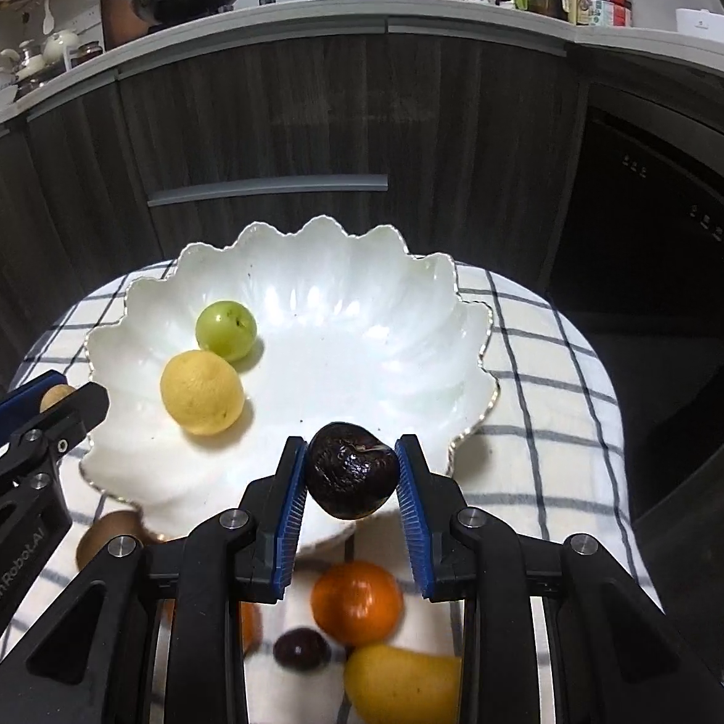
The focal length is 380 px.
Do you know how wide the dark wrinkled fruit at column 351, row 478 is (cm)? Answer: About 2.9 centimeters, judging by the image.
Which sits closer to the camera, the green fruit at column 226, row 330 or the dark plum, in this frame? Answer: That would be the dark plum.
